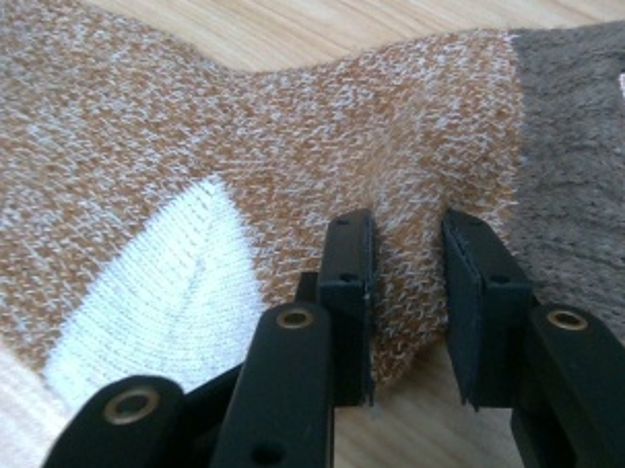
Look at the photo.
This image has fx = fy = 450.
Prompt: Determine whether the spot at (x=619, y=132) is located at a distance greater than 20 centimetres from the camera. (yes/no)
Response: no

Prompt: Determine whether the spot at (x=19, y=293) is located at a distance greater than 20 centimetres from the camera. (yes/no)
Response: no

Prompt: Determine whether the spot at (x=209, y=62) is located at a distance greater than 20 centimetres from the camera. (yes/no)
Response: no

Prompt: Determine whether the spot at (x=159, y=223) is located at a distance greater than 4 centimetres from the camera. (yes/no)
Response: yes

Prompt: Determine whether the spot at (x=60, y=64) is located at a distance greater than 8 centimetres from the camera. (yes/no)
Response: yes

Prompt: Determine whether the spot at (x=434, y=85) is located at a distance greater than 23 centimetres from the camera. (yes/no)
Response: no

